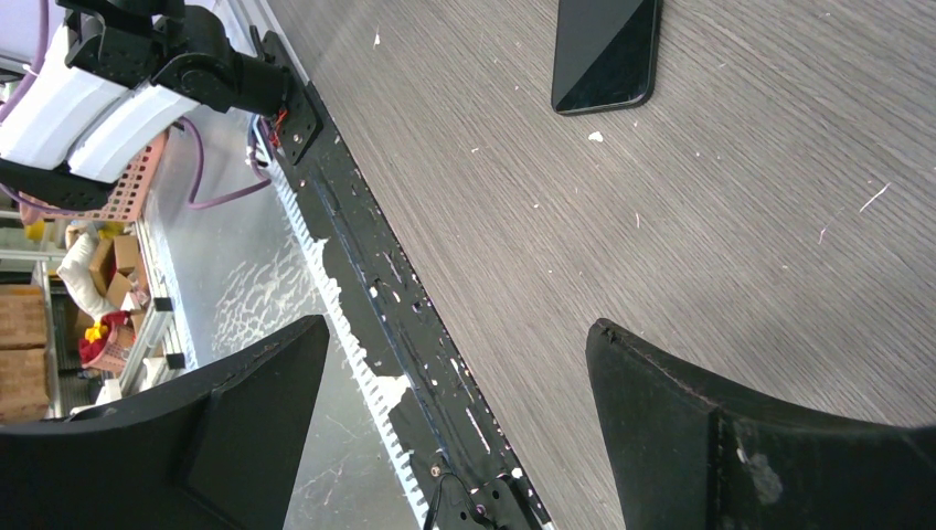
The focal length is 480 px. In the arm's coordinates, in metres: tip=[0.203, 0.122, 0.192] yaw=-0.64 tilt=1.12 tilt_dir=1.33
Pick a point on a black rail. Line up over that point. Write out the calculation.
Black rail: at (364, 254)
Going straight down, the gripper lands at: (648, 323)
Offset right in the image ≈ -0.281 m
Offset up in the image ≈ 0.070 m
Image right, in the arm's axes = (cos(yaw), sin(yaw)) = (cos(-0.64), sin(-0.64)) = (0.802, -0.597)
Image up, in the arm's axes = (-sin(yaw), cos(yaw)) = (0.597, 0.802)
Move = offset right * image right + offset up * image up = -0.281 * (0.802, -0.597) + 0.070 * (0.597, 0.802) = (-0.184, 0.224) m
Target = tip + move = (0.203, 0.122) + (-0.184, 0.224) = (0.019, 0.346) m
Distance to move = sqrt((-0.184)^2 + 0.224^2) = 0.290 m
Lined up to begin with (within 0.02 m)? 0.290 >= 0.02, so no
